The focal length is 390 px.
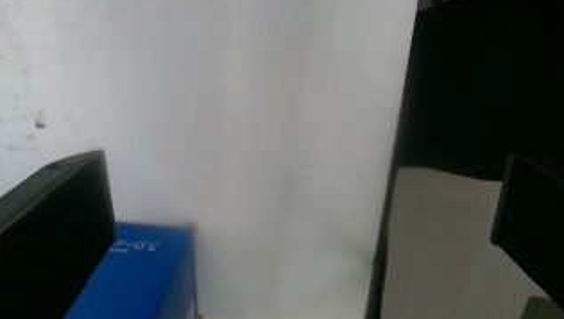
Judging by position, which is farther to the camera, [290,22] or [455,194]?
[455,194]

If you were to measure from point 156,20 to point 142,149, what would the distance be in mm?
93

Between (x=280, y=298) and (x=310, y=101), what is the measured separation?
17.2 cm

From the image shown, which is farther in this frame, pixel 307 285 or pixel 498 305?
pixel 498 305

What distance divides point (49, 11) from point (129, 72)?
0.208 ft

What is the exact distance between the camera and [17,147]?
0.931 feet

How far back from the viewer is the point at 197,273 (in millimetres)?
324

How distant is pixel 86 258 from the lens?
0.282 ft

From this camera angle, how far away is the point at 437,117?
38.8 cm

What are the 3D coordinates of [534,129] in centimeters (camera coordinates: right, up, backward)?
(23.7, 2.8, -37.4)

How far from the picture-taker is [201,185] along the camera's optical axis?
0.958 feet

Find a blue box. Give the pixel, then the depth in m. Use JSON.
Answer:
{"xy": [144, 294], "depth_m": 0.240}

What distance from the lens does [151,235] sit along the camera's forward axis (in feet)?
0.957

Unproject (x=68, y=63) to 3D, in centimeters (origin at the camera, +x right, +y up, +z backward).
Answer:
(-14.6, 6.6, -25.8)

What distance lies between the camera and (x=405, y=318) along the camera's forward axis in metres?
1.156

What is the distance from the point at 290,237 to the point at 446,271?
0.928 metres

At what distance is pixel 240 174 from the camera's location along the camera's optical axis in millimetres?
287
